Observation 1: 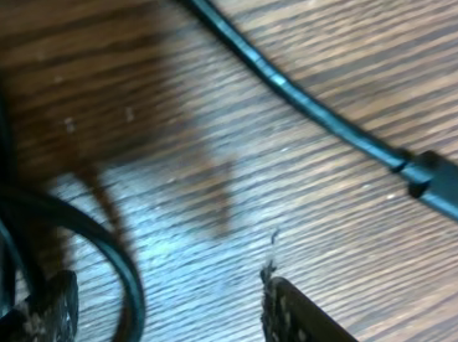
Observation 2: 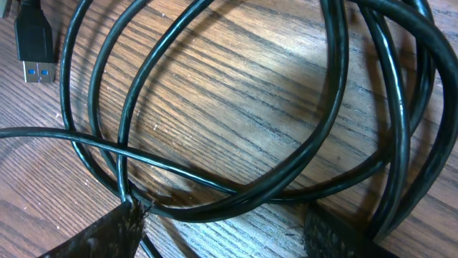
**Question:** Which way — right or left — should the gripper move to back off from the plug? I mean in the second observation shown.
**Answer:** right

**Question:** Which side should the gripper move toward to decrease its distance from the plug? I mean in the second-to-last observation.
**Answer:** right

